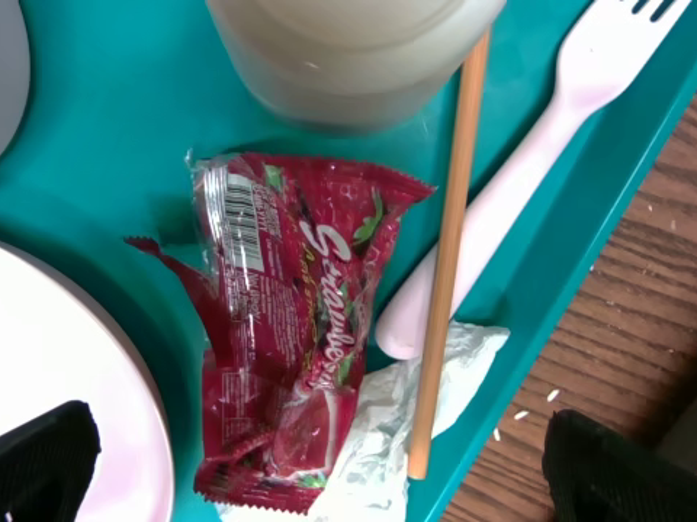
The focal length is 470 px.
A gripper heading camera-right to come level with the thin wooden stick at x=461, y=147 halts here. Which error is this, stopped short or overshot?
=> stopped short
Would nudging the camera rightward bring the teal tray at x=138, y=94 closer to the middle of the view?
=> no
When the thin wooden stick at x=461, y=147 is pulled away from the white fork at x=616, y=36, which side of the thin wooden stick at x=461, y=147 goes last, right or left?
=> right
